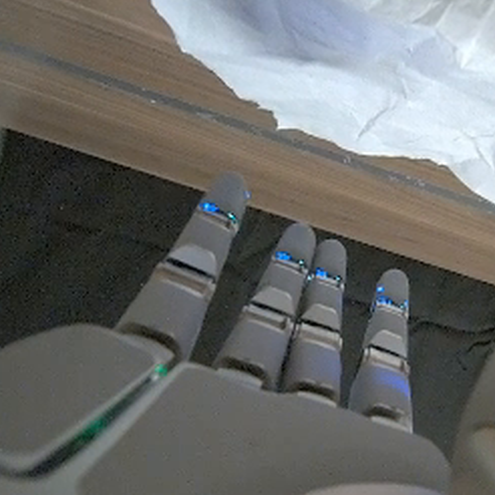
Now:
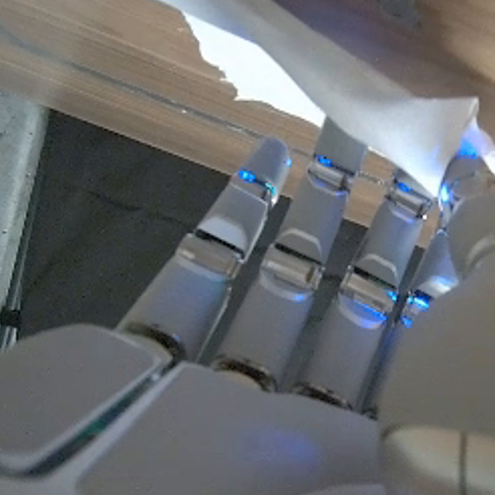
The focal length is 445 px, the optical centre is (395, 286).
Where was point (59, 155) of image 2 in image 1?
[14, 181]
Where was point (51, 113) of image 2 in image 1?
[8, 135]
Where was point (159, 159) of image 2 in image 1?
[121, 182]
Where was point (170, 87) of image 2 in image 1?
[141, 69]
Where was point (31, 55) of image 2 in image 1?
out of view
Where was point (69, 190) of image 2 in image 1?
[25, 216]
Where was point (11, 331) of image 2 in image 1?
out of view
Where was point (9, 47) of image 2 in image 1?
out of view
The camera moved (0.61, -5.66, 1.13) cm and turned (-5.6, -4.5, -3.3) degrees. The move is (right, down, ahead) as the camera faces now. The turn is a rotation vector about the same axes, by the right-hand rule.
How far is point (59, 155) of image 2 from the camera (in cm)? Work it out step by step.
In image 1: (14, 181)
Lens distortion: small, but non-square pixels can throw off triangulation
Estimated depth ≈ 65.4 cm
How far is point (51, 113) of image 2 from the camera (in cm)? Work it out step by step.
In image 1: (8, 135)
Lens distortion: small, but non-square pixels can throw off triangulation
Estimated depth ≈ 64.1 cm
